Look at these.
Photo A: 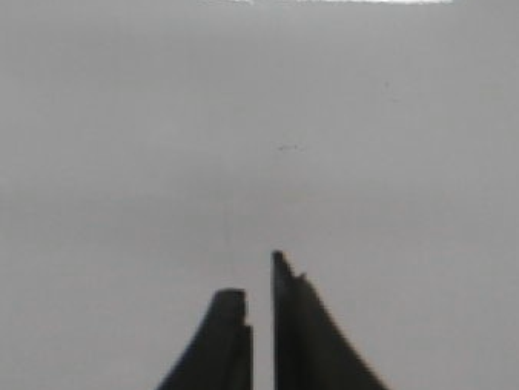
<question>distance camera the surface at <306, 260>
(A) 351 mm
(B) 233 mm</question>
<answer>A</answer>
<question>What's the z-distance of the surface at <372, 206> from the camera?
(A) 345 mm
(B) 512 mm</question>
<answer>A</answer>
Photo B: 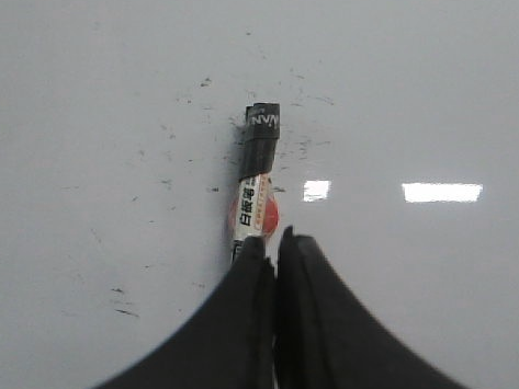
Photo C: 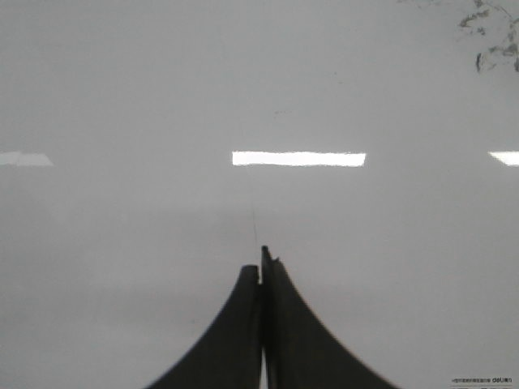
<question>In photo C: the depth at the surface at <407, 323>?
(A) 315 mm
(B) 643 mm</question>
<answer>A</answer>
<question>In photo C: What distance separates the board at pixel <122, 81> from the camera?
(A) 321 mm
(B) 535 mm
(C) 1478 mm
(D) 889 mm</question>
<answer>A</answer>
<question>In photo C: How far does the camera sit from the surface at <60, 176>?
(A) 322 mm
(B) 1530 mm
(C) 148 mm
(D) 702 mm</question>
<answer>A</answer>
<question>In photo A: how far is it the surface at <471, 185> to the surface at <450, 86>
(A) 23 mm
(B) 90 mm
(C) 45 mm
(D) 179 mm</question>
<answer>C</answer>
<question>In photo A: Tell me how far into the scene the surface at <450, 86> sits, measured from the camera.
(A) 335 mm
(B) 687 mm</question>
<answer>A</answer>
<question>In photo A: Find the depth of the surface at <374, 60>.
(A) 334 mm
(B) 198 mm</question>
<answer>A</answer>
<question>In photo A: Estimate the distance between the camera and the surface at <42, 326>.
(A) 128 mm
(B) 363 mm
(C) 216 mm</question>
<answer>B</answer>
